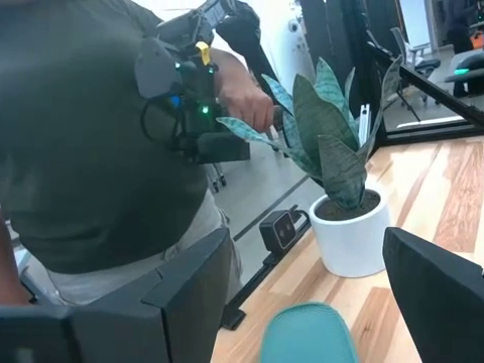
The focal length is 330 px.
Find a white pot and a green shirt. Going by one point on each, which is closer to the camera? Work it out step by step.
White pot: pixel (349, 238), depth ≈ 36.0 cm
Green shirt: pixel (100, 195), depth ≈ 42.8 cm
Depths: 36.0 < 42.8
Closer: white pot
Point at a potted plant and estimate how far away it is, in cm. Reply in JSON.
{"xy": [327, 147], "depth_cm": 31.7}
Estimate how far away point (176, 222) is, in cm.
51.5
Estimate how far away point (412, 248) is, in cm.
8.7
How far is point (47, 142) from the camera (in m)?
0.389
